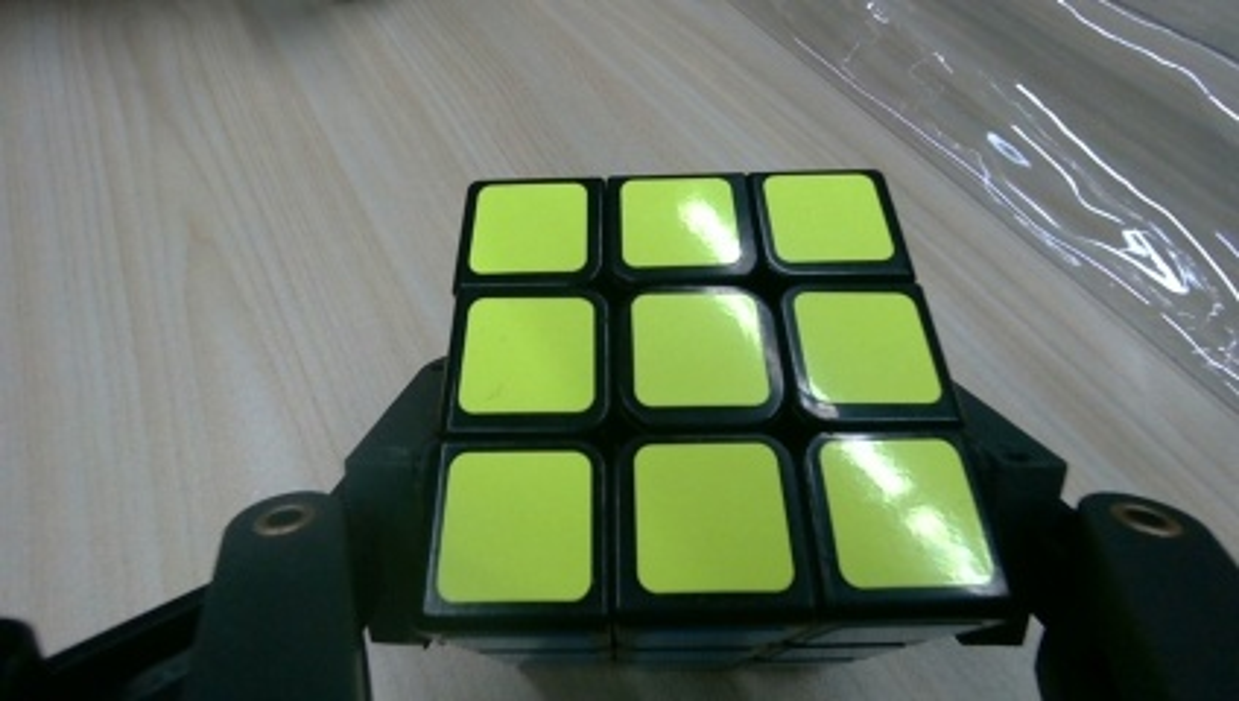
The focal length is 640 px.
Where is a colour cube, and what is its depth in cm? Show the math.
Pixel: (708, 506)
Opposite edges: (443, 426), (960, 413)
Apparent size = sqrt((960 - 443)^2 + (426 - 413)^2) = 517 px
Physical size: about 5.2 cm
Depth = focal length * physical size / apparent size = 640 * 5.2 / 517 = 6.4 cm
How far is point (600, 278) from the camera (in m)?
0.074
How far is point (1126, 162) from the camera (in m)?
0.170
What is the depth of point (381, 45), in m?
0.198
